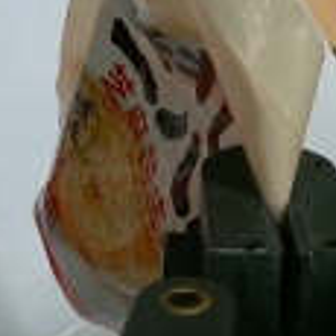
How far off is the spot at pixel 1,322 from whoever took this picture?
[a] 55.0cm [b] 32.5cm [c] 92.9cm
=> b
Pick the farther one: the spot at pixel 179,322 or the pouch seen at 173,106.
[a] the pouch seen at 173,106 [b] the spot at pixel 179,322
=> a
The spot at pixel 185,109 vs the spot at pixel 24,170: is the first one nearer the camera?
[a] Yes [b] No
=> a
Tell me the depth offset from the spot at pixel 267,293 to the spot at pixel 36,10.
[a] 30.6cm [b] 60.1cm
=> a
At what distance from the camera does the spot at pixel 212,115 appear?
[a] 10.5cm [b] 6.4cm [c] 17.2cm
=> a
